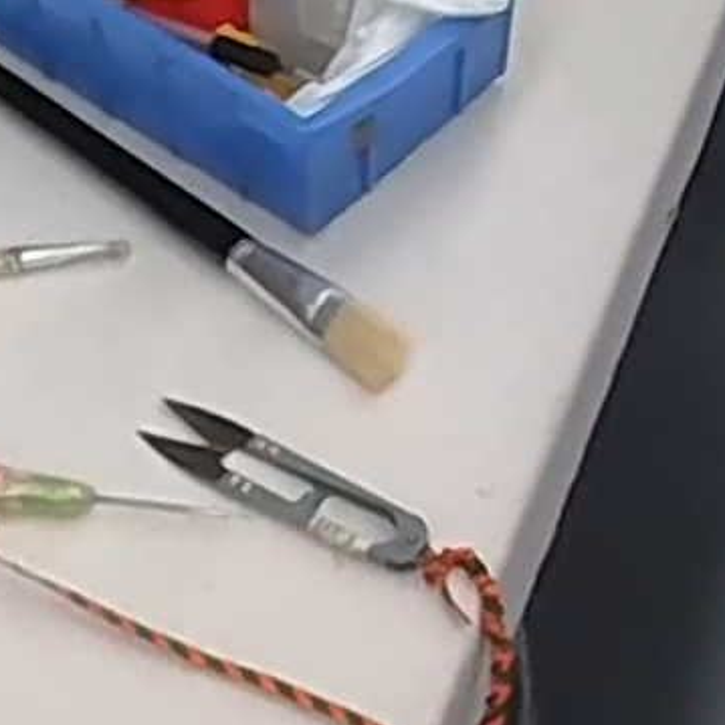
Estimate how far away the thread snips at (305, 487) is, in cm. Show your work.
Edge pixels: (142, 430), (420, 569)
True size: about 9.8 cm
Apparent size = sqrt((420 - 142)^2 + (569 - 430)^2) = 311 px
Focal length: about 1420 px
Distance from the camera = focal length * true size / apparent size = 1420 * 9.8 / 311 = 44.7 cm
